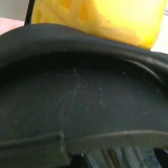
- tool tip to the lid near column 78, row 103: 5.7 centimeters
